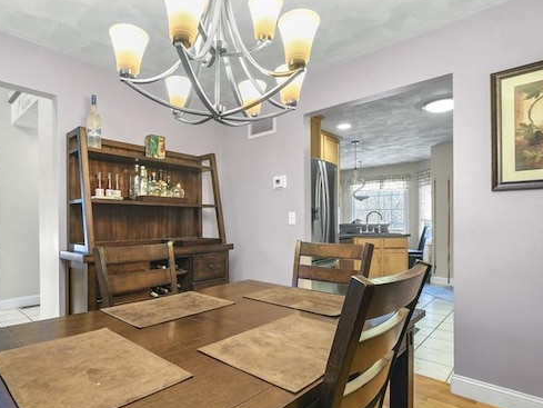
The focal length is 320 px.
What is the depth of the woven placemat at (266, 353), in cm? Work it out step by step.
Endpoints: (199, 348), (317, 380)
Real size ≈ 35.4 cm
Size in pixels = √((317 - 199)² + (380 - 348)²) = 122 px
Distance = focal length · real size / size in pixels = 320 · 35.4 / 122 = 92.9 cm
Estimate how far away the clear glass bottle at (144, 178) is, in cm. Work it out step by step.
Endpoints: (143, 165), (143, 195)
Real size ≈ 25.4 cm
Size in pixels = 195 - 165 = 30 px
Distance = focal length · real size / size in pixels = 320 · 25.4 / 30 = 270.9 cm
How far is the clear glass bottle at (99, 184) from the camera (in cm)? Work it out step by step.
Endpoints: (99, 171), (99, 197)
Real size ≈ 20.3 cm
Size in pixels = 197 - 171 = 26 px
Distance = focal length · real size / size in pixels = 320 · 20.3 / 26 = 249.8 cm
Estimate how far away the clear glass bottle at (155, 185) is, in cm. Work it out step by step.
Endpoints: (153, 171), (156, 196)
Real size ≈ 21.5 cm
Size in pixels = √((156 - 153)² + (196 - 171)²) = 25 px
Distance = focal length · real size / size in pixels = 320 · 21.5 / 25 = 275.2 cm
